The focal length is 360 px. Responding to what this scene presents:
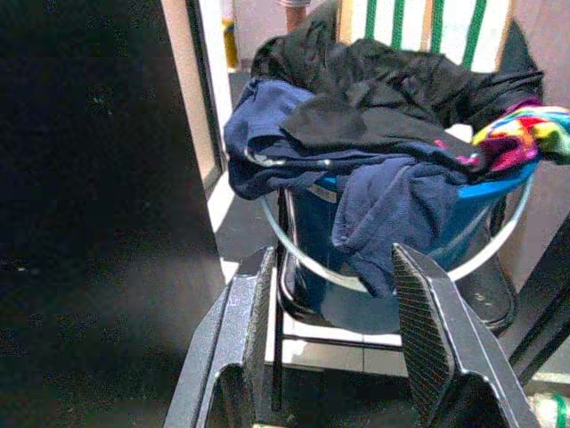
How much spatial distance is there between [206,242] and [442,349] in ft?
2.341

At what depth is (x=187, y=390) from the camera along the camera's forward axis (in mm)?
66

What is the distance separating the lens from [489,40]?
0.495 meters

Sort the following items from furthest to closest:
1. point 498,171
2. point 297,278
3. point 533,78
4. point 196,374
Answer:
point 297,278, point 533,78, point 498,171, point 196,374

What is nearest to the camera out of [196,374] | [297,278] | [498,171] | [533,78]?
[196,374]

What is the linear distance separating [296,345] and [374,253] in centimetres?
65.7

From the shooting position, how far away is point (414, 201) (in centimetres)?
28.5

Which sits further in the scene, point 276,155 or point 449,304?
point 276,155

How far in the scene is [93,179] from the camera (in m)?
0.375

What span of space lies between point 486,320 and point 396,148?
33.8 cm

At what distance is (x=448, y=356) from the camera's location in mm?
68

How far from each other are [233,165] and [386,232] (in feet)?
0.630

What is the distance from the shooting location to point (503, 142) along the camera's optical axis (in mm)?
312

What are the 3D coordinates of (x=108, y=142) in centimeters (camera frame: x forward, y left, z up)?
(40.0, 19.8, 7.8)

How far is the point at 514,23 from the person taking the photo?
49.5 centimetres

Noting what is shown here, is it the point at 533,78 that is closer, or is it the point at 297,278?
the point at 533,78

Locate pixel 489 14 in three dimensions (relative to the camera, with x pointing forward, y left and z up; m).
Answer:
(0.489, -0.275, 0.270)

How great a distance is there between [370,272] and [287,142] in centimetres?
13.8

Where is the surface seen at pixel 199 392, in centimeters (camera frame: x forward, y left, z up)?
(6.5, 1.6, -3.2)

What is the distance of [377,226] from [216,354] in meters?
0.222

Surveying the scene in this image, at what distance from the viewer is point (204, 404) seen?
6.3 cm

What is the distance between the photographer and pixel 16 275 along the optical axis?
0.935ft

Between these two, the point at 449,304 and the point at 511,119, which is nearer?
the point at 449,304
